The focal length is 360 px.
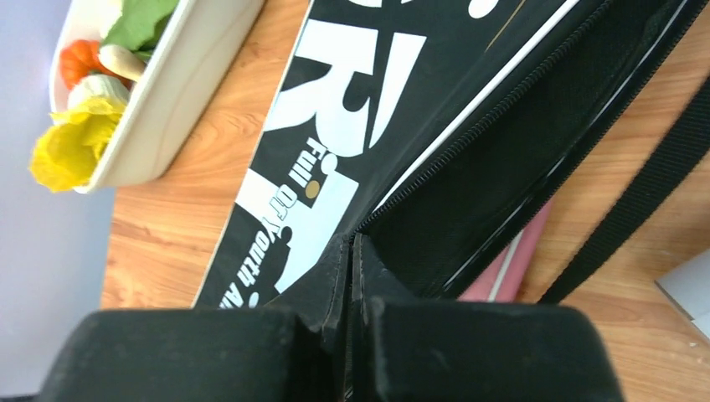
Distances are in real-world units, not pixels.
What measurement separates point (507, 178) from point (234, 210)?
7.56 inches

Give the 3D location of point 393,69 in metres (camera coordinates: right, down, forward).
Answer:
(0.024, -0.075, 0.206)

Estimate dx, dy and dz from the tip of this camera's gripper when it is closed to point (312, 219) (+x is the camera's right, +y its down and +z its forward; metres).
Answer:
(-0.018, -0.005, 0.073)

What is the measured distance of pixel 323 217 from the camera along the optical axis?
21.8 cm

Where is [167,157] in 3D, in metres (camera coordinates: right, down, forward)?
(-0.215, -0.049, 0.418)

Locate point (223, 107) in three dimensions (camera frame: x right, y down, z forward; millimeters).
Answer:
(-138, -99, 388)

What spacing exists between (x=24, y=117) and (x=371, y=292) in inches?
24.17

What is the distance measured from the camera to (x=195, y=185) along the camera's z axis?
0.406 meters

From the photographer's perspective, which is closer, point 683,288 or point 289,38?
point 683,288

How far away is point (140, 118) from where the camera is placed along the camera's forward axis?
35.0cm

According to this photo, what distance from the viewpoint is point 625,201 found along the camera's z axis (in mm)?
178

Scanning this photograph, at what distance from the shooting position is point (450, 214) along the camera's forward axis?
179 mm

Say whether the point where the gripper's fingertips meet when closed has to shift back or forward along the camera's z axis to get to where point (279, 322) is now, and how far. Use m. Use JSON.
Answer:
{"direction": "back", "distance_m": 0.116}

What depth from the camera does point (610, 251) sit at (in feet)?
0.588

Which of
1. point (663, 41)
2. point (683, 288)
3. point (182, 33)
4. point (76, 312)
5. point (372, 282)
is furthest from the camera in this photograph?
point (76, 312)

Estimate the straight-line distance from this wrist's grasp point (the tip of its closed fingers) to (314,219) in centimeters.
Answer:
7.5

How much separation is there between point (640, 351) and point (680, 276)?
0.190 feet

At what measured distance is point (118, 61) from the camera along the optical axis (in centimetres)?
38.1

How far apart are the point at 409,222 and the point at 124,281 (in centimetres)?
46.7

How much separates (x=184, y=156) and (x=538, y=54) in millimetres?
396

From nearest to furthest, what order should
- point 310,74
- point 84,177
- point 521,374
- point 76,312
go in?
point 521,374 < point 310,74 < point 84,177 < point 76,312

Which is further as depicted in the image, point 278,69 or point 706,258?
point 278,69

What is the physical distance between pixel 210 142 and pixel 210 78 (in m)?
0.068

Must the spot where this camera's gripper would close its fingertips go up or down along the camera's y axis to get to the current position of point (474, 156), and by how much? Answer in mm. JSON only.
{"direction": "up", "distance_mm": 39}

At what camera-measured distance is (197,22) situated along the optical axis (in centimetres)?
31.8

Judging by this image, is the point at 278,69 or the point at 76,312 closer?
the point at 278,69

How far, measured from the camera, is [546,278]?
0.639 ft
